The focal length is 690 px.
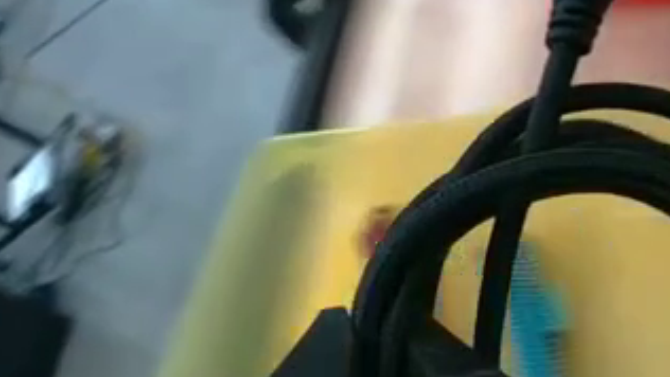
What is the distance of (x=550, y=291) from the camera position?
269 mm

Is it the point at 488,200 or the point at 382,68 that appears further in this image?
the point at 382,68

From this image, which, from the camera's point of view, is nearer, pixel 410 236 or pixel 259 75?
pixel 410 236

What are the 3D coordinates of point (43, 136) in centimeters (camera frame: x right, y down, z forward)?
(-143.5, -25.5, 333.8)

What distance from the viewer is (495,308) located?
0.318ft

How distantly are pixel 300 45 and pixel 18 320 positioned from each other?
219.0 centimetres

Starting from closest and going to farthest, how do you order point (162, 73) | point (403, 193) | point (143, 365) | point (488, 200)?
point (488, 200)
point (403, 193)
point (143, 365)
point (162, 73)

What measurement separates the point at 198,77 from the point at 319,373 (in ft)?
9.033

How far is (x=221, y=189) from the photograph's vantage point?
2213 millimetres

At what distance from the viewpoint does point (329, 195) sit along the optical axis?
375 mm

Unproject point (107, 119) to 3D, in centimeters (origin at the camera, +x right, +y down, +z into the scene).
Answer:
(-106.7, -32.1, 319.2)

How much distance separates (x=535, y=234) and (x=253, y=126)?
6.630 feet

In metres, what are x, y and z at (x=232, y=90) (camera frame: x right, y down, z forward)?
(-0.372, -0.353, 2.482)

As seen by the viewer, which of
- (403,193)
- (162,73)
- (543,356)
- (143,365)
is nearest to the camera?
(543,356)

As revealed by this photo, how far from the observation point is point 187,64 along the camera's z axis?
9.488 feet

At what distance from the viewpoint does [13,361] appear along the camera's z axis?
228.0 cm

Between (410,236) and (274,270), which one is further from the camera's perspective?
(274,270)

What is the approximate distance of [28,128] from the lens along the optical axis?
3.486 m

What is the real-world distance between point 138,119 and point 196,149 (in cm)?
62.5

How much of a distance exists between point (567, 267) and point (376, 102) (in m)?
0.174

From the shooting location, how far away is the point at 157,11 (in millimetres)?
3440

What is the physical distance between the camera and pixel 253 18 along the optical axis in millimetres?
2654

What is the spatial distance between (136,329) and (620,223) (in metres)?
2.084
